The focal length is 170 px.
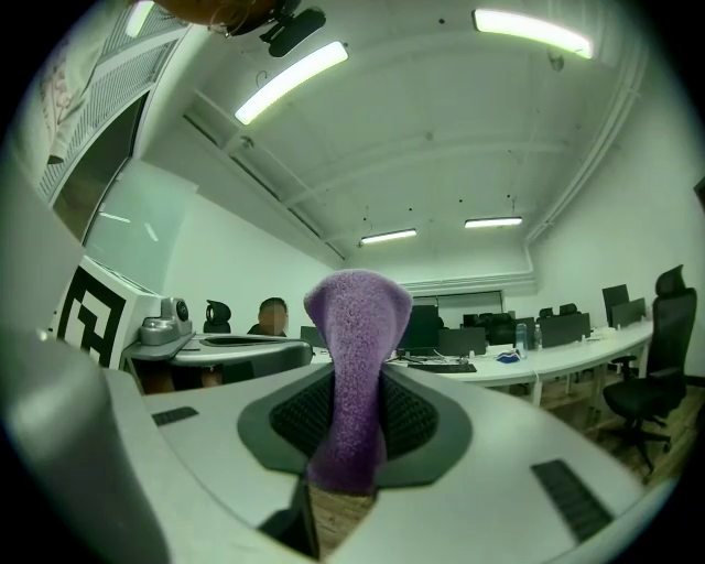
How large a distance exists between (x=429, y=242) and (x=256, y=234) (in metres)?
4.14

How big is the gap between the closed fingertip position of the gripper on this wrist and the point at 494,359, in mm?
1499

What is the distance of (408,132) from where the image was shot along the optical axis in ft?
6.09

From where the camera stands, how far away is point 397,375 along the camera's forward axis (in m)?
0.08

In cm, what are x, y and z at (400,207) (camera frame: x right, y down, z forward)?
(97.2, -163.5, 337.8)

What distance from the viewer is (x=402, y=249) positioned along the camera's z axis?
15.067 feet

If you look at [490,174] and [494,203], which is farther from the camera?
[494,203]

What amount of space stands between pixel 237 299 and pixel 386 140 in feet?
10.93

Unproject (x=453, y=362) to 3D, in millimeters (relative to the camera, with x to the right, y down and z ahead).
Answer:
(744, 614, 1092)

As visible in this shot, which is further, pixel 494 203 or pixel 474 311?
pixel 474 311

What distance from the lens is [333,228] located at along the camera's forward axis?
4.29m

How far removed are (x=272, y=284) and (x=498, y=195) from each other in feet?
15.70

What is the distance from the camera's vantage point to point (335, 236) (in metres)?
4.34

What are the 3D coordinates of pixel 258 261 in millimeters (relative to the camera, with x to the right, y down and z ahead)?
(-1737, -375, 2707)

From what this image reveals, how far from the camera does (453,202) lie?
296.8 centimetres

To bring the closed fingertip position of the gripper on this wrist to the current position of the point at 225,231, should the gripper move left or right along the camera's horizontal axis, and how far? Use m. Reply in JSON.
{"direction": "left", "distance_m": 2.066}

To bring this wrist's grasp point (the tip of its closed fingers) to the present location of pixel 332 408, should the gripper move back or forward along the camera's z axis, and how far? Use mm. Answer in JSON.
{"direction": "back", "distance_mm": 20}

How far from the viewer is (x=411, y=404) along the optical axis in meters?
0.06

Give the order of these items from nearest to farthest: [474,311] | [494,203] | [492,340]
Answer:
[492,340], [494,203], [474,311]

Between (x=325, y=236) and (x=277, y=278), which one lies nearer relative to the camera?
(x=277, y=278)

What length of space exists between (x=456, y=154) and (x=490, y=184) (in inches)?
39.49

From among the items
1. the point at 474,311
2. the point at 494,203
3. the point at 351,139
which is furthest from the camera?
the point at 474,311

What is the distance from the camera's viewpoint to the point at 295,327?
3.25 metres

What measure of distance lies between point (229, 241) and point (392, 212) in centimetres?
326.3

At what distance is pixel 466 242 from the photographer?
12.509 ft

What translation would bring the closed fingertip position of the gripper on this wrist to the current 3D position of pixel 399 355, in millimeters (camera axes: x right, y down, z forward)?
(419, 635, 1368)

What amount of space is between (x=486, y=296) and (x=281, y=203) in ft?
17.88
